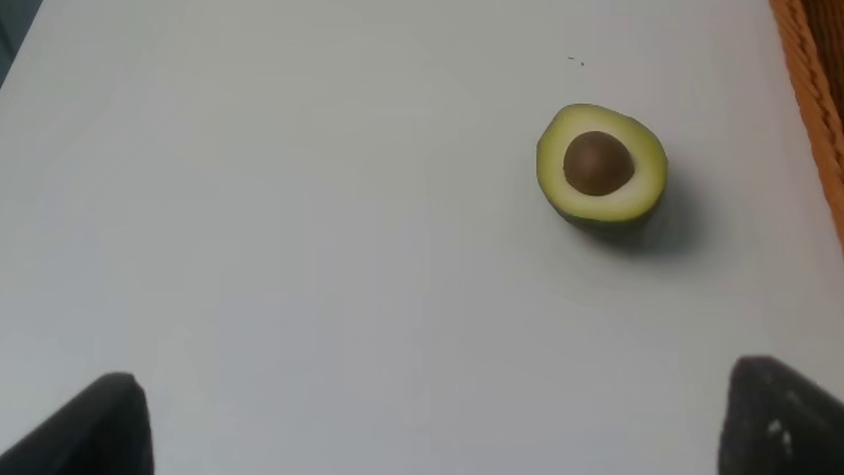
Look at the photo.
Q1. Is the gap between the fingertips and the avocado smaller than 480 mm? Return JSON.
A1. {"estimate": true}

